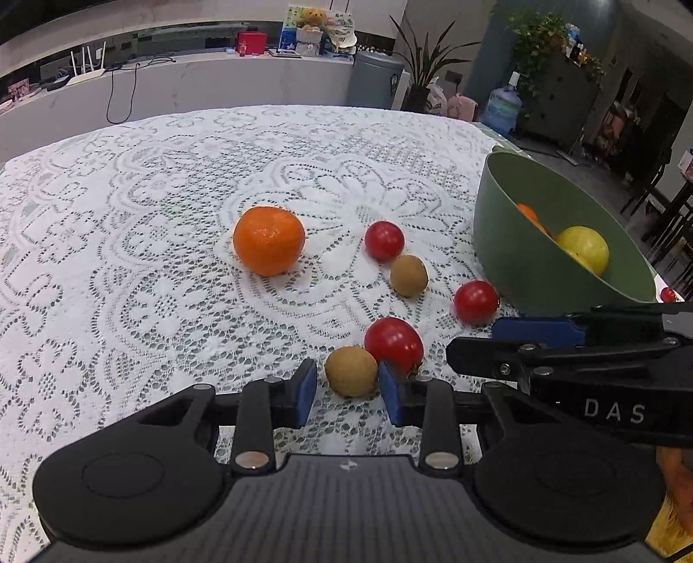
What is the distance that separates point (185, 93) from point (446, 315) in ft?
5.253

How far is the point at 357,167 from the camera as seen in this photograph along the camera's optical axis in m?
0.347

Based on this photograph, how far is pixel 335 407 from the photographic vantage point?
0.162 m

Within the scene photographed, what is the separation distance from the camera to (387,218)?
11.23 inches

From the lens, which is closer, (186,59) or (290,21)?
(186,59)

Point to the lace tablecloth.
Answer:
[129,259]

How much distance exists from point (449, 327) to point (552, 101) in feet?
10.247

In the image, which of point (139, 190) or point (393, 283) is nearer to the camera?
point (393, 283)

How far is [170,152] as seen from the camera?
302 millimetres

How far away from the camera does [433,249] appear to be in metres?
0.272

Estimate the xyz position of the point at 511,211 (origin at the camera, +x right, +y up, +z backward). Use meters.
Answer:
(0.110, 0.053, -0.194)

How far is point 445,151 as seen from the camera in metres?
0.449

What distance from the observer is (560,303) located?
0.191 meters

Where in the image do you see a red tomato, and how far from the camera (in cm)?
(392, 345), 16.7 cm

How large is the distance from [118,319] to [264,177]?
19.2cm

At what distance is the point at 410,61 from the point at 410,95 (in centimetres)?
25.0

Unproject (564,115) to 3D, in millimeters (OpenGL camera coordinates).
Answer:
(2136, 1718, -2312)

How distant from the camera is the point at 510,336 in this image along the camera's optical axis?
17.3cm

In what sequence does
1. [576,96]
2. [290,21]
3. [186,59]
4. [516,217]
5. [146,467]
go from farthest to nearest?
[576,96]
[290,21]
[186,59]
[516,217]
[146,467]
